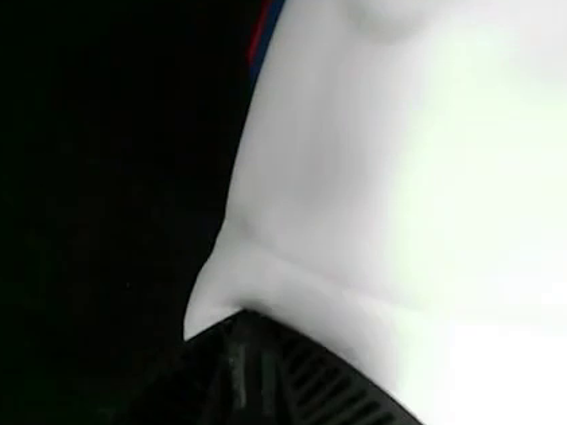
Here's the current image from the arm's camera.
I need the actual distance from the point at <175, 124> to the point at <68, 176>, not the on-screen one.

3.5 cm

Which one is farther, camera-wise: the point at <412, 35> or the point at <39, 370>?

The point at <39, 370>

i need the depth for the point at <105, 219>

18.0 cm

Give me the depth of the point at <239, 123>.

17.5 cm

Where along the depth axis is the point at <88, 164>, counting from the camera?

17.6 cm

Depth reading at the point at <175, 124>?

17.5 cm

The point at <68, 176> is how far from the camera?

17.6 cm

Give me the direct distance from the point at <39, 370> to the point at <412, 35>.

14.9 cm

